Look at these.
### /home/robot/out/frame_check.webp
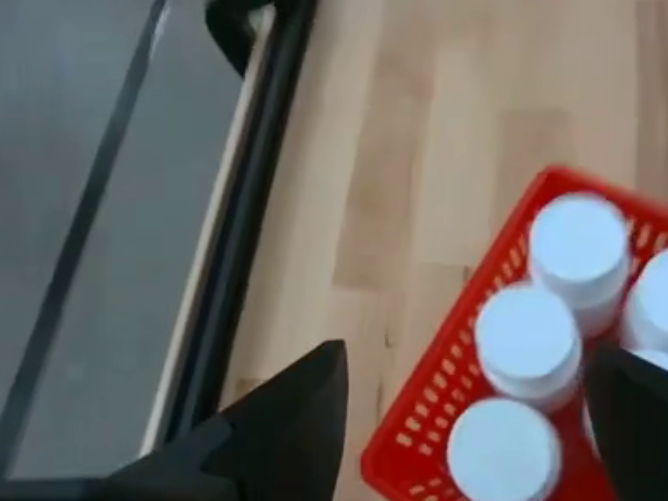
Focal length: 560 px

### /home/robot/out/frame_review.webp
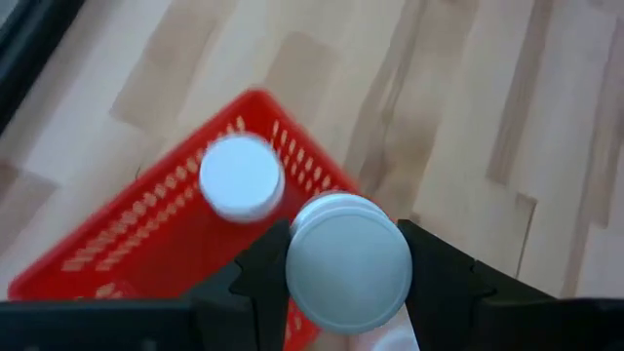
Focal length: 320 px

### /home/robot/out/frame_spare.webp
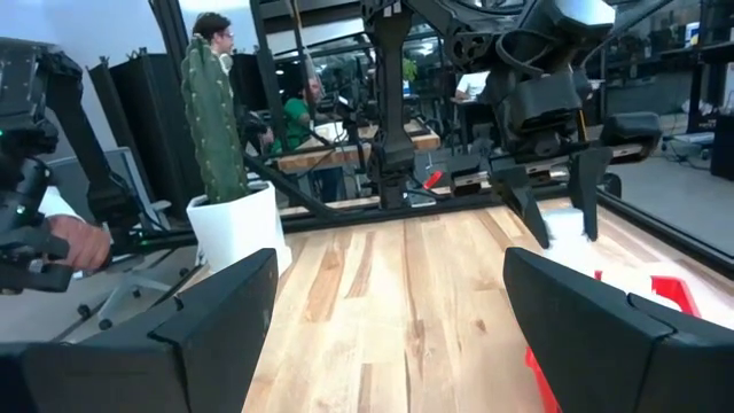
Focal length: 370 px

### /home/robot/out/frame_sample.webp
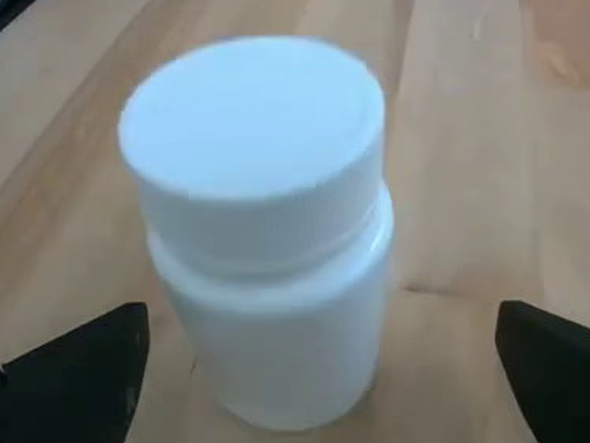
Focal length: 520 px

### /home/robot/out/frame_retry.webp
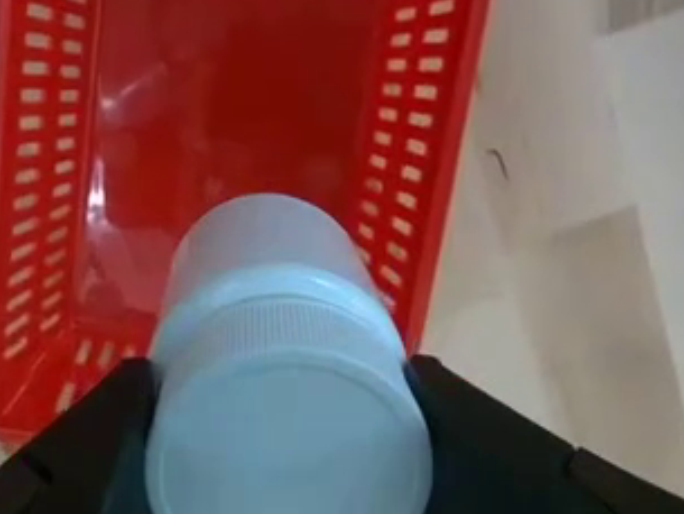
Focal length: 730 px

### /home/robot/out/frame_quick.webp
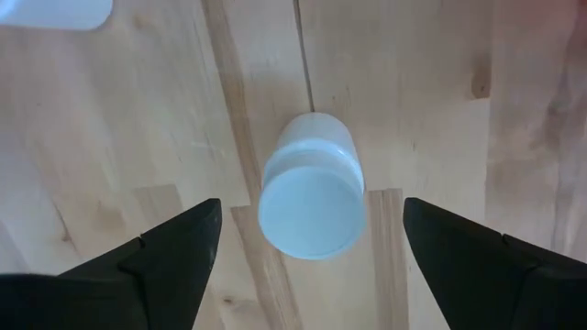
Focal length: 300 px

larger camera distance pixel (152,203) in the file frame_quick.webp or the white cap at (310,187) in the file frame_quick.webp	pixel (152,203) in the file frame_quick.webp
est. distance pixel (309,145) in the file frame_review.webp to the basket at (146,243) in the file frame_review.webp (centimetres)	12.1
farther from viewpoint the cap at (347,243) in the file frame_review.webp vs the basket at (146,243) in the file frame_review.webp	basket
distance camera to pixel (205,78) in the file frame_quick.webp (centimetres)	15.5
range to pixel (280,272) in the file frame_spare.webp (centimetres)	60.7
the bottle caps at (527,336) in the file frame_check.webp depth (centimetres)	19.1
